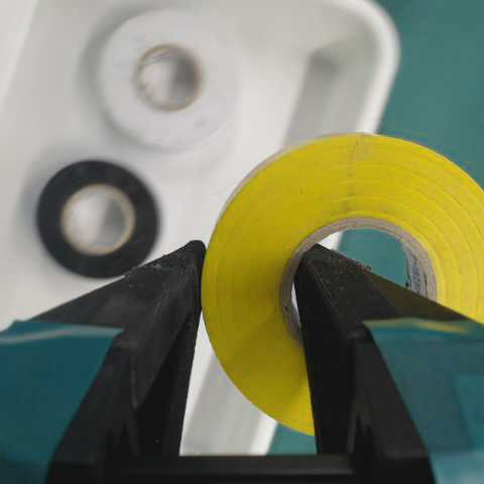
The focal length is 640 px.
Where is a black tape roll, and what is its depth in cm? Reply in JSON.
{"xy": [97, 218], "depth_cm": 35.2}
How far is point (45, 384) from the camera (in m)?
0.086
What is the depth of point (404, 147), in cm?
14.2
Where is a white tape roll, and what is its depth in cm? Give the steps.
Position in the image: (165, 79)
Opposite edges: (99, 79), (237, 79)
Span in the image = 237 - 99 = 138 px
True span ~ 7.5 cm
Distance from the camera = focal length * true span / span in the image = 640 * 7.5 / 138 = 34.8 cm
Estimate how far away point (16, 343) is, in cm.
9.4
